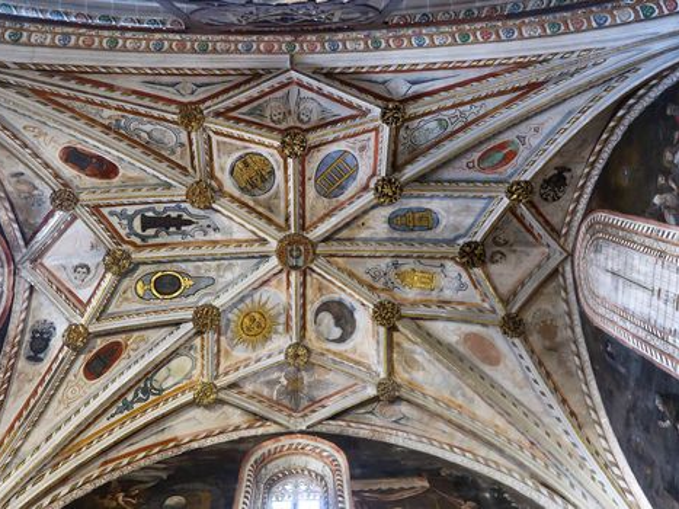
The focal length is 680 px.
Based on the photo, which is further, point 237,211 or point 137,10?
point 237,211

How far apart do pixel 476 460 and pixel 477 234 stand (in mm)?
3507

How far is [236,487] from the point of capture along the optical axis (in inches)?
395

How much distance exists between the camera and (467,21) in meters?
8.41

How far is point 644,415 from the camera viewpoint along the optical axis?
843 centimetres

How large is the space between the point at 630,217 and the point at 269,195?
17.6 feet

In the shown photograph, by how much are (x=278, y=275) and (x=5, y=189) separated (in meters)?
4.40

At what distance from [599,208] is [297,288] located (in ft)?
16.1

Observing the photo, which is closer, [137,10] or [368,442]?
[137,10]

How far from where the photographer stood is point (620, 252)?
897 centimetres

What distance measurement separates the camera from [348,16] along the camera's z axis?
29.0ft

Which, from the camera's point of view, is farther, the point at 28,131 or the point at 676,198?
the point at 28,131

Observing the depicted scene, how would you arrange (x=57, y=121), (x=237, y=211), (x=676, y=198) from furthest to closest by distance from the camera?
(x=237, y=211)
(x=57, y=121)
(x=676, y=198)

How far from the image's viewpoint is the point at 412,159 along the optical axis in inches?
413

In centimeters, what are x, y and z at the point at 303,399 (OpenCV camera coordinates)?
(-63, 248, 1165)

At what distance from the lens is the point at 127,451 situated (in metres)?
10.5

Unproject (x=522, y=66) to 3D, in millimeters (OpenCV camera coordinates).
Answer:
(2304, -2371, 8641)

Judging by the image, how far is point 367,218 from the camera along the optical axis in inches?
439

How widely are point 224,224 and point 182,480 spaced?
4021mm

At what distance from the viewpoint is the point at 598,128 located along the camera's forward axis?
9.17 meters

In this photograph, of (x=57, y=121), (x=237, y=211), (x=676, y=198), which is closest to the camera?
(x=676, y=198)

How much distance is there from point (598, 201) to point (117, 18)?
6.89 meters

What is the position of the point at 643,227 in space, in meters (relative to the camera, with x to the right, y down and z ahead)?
(3.64, -0.32, 8.27)
